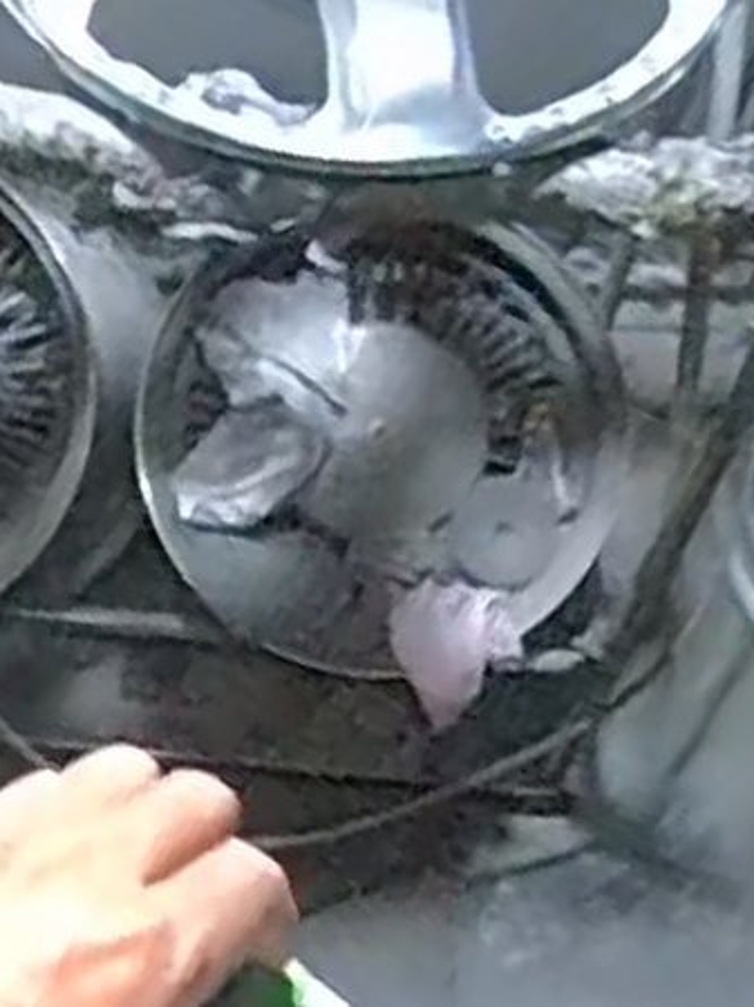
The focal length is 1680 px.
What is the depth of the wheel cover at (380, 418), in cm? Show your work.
Endpoints: (134, 445), (622, 445)
Actual span ≈ 38.0 cm
Span in the image = 622 - 134 = 488 px
Distance from the camera = focal length * actual span / span in the image = 1680 * 38.0 / 488 = 130.8 cm
